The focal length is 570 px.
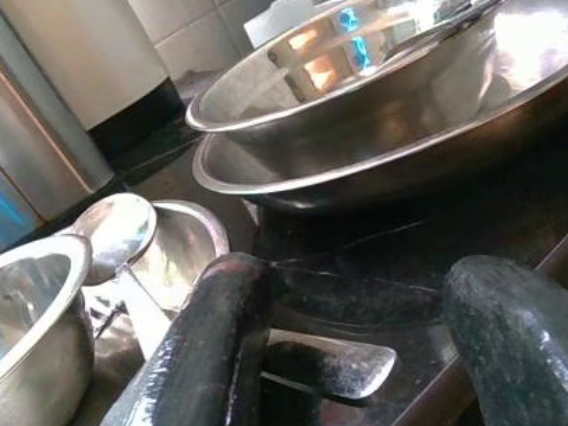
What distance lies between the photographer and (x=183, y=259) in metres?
0.20

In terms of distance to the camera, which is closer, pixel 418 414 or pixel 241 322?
pixel 241 322

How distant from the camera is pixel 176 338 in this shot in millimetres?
70

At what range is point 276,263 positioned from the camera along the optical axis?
0.20m

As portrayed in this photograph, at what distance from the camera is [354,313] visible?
0.519ft

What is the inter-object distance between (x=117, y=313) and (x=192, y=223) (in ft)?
0.17

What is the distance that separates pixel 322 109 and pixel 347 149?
0.02 metres

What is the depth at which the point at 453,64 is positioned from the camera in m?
0.18

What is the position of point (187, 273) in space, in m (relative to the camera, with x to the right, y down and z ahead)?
(-0.034, 0.021, 0.192)

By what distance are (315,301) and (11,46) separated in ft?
0.91

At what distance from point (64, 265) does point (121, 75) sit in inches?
12.91

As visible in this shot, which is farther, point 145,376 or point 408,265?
point 408,265

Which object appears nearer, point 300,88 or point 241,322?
point 241,322

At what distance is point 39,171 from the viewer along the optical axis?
0.36 metres

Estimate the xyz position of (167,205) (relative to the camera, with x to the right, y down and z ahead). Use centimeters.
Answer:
(-4.4, -0.3, 20.9)

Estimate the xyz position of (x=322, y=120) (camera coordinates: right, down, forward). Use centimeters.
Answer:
(1.3, -3.2, 19.1)

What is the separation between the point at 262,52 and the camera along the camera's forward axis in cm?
28.5

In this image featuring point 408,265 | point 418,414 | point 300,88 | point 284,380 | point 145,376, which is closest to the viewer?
point 145,376

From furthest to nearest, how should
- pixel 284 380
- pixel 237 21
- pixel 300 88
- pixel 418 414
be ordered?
1. pixel 237 21
2. pixel 300 88
3. pixel 284 380
4. pixel 418 414

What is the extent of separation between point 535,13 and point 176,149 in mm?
249

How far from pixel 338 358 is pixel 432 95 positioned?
3.85 inches

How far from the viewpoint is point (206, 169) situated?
0.24 m

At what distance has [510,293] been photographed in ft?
0.25
